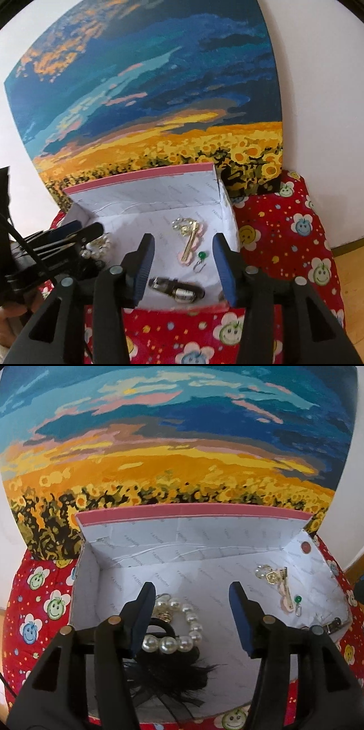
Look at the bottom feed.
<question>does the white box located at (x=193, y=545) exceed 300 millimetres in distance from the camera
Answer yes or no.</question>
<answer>No.</answer>
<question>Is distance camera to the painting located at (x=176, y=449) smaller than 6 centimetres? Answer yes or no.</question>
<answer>No.</answer>
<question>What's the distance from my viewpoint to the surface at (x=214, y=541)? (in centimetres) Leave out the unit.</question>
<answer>20.0</answer>
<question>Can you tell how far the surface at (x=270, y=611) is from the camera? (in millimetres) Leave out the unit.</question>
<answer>174</answer>
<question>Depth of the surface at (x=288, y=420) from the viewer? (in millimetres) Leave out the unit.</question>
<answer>121</answer>
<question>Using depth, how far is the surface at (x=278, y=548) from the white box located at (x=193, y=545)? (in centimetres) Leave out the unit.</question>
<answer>14.3</answer>
